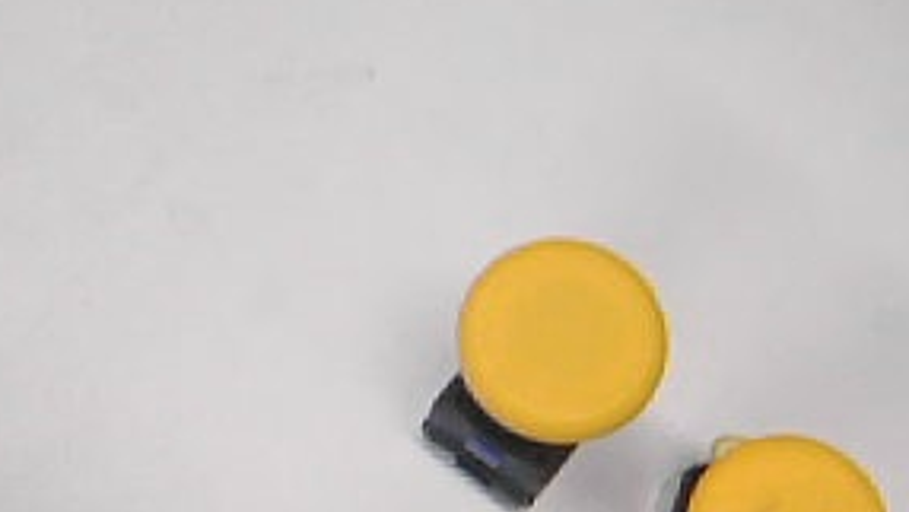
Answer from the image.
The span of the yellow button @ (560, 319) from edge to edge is 3.7cm.
